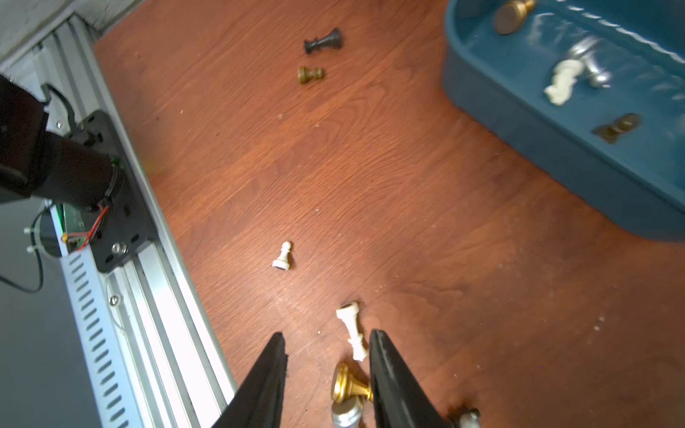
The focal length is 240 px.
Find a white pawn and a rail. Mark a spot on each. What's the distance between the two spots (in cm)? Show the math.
White pawn: pixel (281, 255), depth ≈ 22.6 cm
Rail: pixel (155, 315), depth ≈ 24.2 cm
Difference across the image ≈ 14.3 cm
Depth difference = 24.2 − 22.6 = 1.6 cm
Straight-line distance = √(difference across the image² + depth difference²) = √(14.3² + 1.6²) = 14.4 cm
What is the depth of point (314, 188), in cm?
24.2
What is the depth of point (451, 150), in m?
0.224
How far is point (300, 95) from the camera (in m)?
0.269
